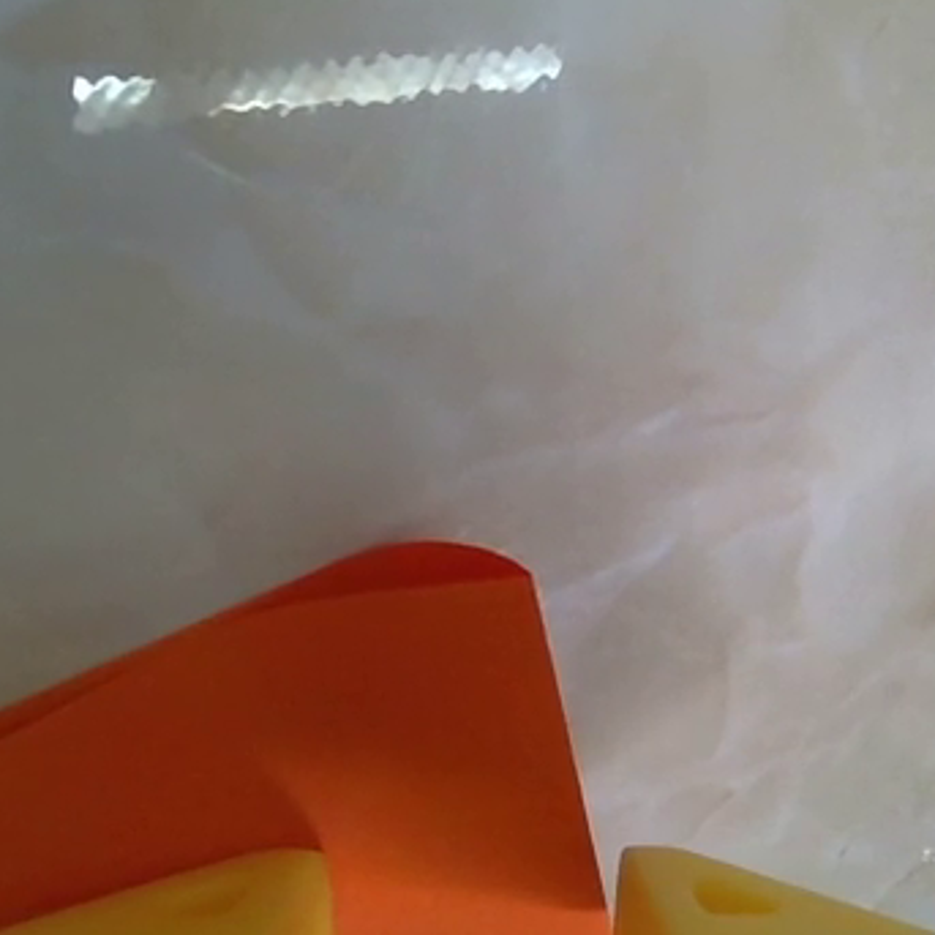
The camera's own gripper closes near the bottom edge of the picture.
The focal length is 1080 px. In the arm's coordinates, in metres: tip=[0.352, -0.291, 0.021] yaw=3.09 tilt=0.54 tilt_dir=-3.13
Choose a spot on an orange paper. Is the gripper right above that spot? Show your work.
Orange paper: pixel (369, 712)
Spot straight below the gripper: (451, 876)
Offset right in the picture ~ -0.007 m
Offset up in the picture ~ 0.020 m
Picture right, in the arm's axes = (cos(yaw), sin(yaw)) = (cos(3.09), sin(3.09)) = (-0.999, 0.052)
Picture up, in the arm's axes = (-sin(yaw), cos(yaw)) = (-0.052, -0.999)
Move = offset right * picture right + offset up * picture up = -0.007 * (-0.999, 0.052) + 0.020 * (-0.052, -0.999) = (0.006, -0.020) m
Goal = tip + move = (0.352, -0.291) + (0.006, -0.020) = (0.358, -0.311) m
Length of the move = sqrt(0.006**2 + (-0.020)**2) = 0.021 m
Lined up (within 0.02 m)? 0.021 >= 0.02, so no
